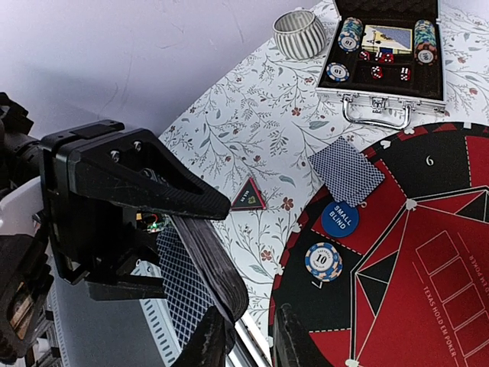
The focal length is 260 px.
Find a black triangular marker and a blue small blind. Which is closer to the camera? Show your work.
Black triangular marker: at (248, 196), depth: about 39.5 cm
Blue small blind: at (339, 219), depth: about 31.1 cm
Depths: 31.1 < 39.5
Answer: blue small blind
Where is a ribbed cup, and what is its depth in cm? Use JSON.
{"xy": [299, 34], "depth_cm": 40.4}
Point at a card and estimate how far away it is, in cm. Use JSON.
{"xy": [345, 170], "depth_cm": 33.6}
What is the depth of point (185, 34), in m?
0.517
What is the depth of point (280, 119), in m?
0.432
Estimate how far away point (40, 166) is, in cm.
10.7
